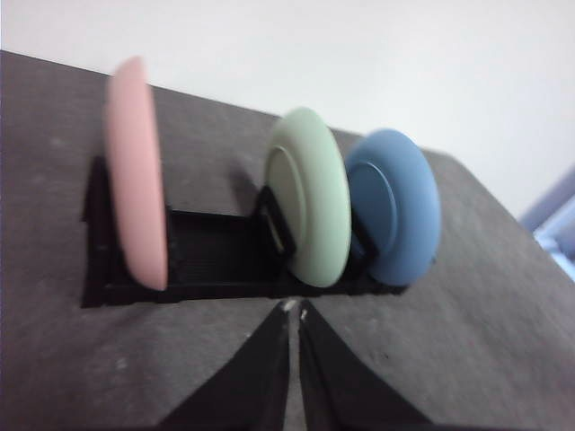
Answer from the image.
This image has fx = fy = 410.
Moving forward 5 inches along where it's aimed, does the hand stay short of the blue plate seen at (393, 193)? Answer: yes
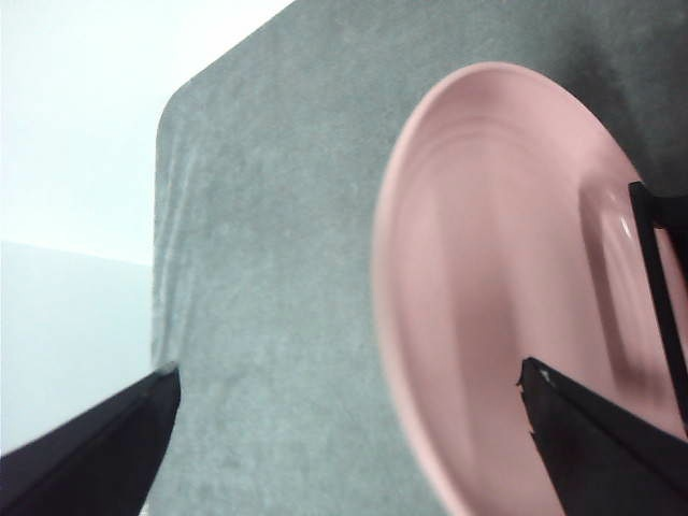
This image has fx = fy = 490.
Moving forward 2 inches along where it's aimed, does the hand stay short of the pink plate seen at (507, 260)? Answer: yes
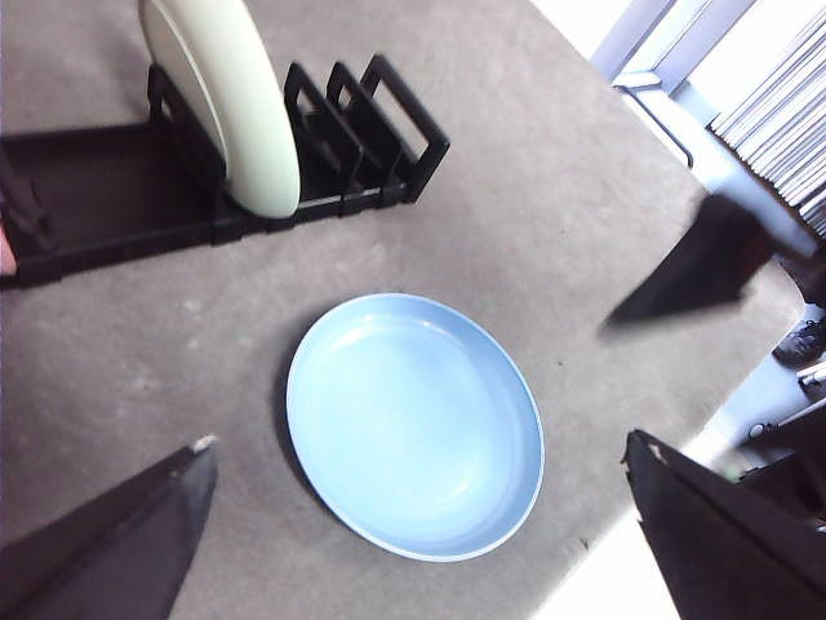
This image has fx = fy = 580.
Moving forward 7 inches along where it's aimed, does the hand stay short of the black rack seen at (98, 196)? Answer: yes
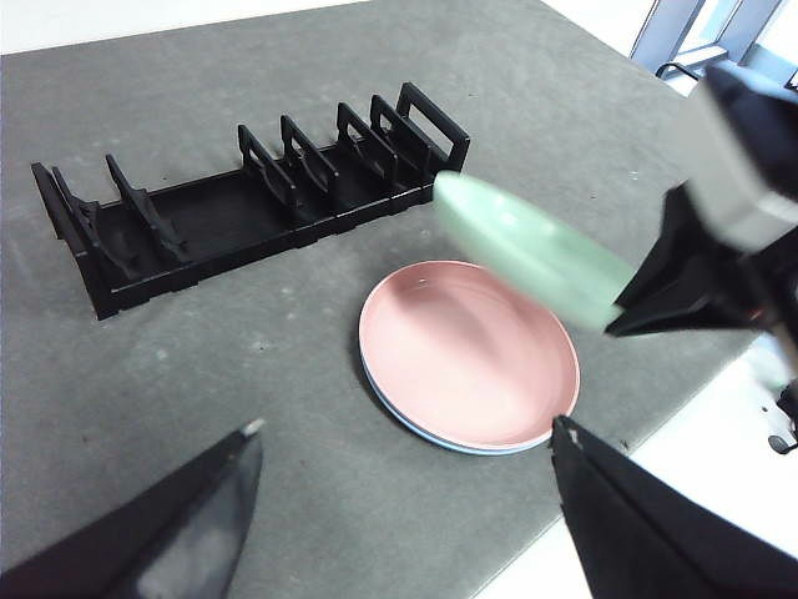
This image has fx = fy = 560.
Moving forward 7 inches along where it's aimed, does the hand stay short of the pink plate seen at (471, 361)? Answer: yes
